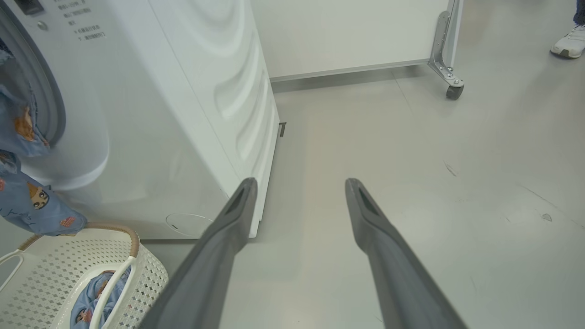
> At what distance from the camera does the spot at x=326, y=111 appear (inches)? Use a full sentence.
The z-distance from the camera to the spot at x=326, y=111 is 33.0 inches.
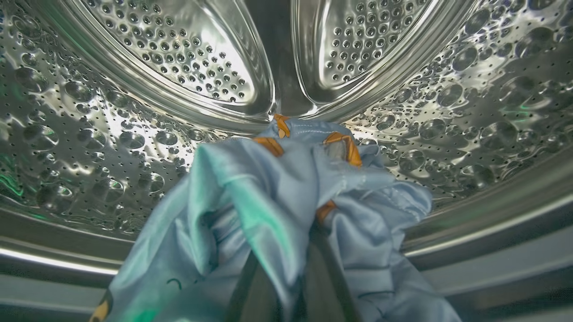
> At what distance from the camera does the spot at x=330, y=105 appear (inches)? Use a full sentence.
The z-distance from the camera to the spot at x=330, y=105 is 13.1 inches.
